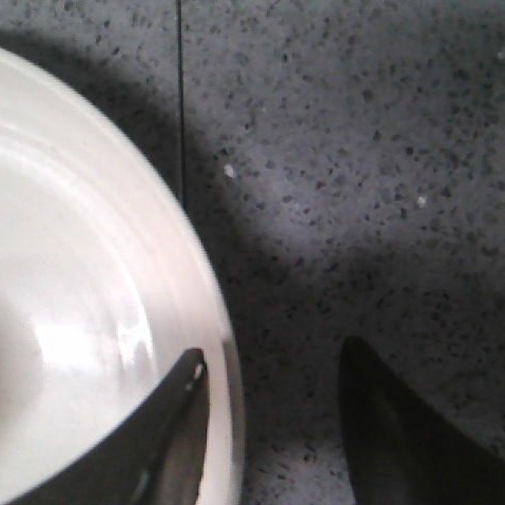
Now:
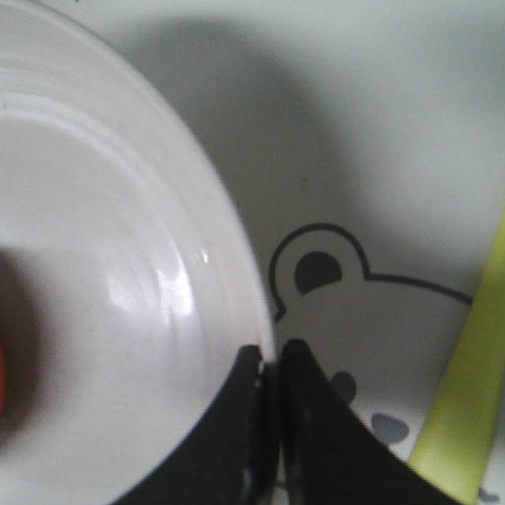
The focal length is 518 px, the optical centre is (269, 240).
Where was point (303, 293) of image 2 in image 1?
out of view
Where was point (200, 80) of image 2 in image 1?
out of view
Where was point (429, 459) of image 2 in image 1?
out of view
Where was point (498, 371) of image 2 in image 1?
out of view
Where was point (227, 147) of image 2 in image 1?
out of view
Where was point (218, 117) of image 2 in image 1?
out of view
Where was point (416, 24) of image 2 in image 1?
out of view
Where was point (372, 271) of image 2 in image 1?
out of view
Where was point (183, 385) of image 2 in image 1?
out of view
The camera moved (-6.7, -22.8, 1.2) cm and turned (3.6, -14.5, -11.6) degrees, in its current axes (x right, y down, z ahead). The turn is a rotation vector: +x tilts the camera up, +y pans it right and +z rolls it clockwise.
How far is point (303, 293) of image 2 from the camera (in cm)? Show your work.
Match in image 1: out of view, so can't triangulate
Depth by eye ≈ 18.4 cm
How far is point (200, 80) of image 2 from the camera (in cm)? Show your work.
Match in image 1: out of view, so can't triangulate
Depth by eye ≈ 20.7 cm
